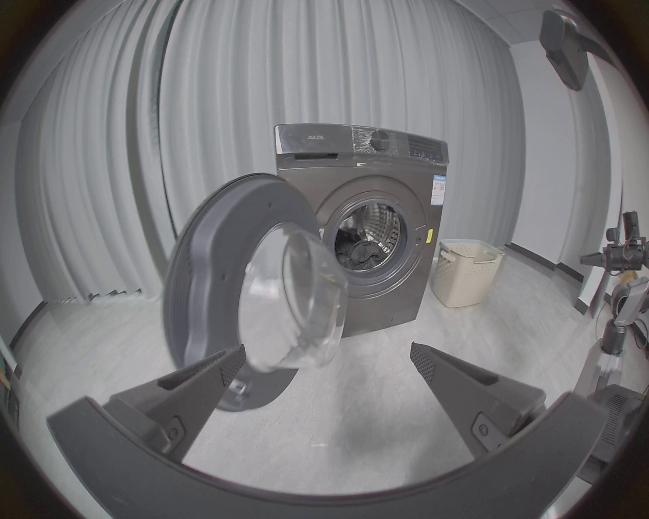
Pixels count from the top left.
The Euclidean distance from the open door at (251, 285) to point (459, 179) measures 1.744 m.
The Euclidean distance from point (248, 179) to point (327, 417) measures 0.708 m.
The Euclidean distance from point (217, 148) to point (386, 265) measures 1.096 m.
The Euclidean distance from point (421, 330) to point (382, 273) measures 0.429 m.
